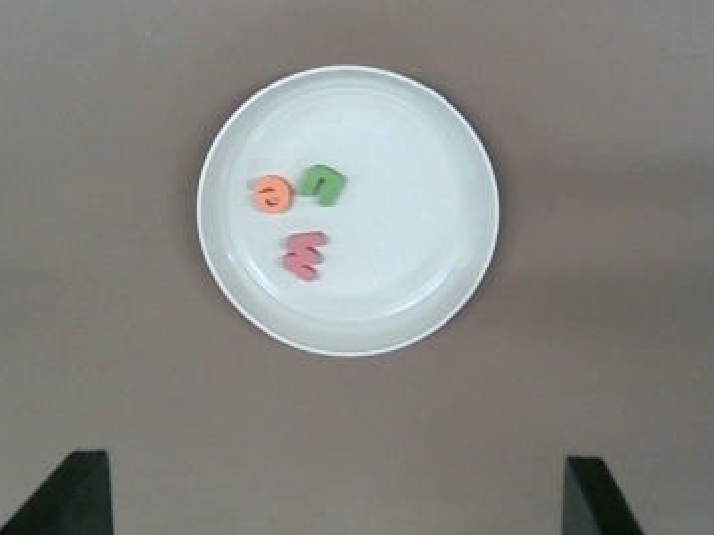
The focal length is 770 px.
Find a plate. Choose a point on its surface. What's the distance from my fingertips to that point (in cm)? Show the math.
Where the fingertips would meet: pixel (344, 474), depth: about 16.4 cm
Plate: pixel (404, 245), depth: about 53.1 cm
Ahead = object depth - fingertip depth = 53.1 - 16.4 = 36.7 cm
Right of the fingertips: about 1.8 cm
Down from the fingertips: about -2.4 cm
Total distance = sqrt(ahead^2 + right^2 + down^2) = sqrt(36.7^2 + 1.8^2 + (-2.4)^2) = 36.8 cm
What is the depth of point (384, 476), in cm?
57.9
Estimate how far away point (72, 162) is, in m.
0.520
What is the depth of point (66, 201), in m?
0.527
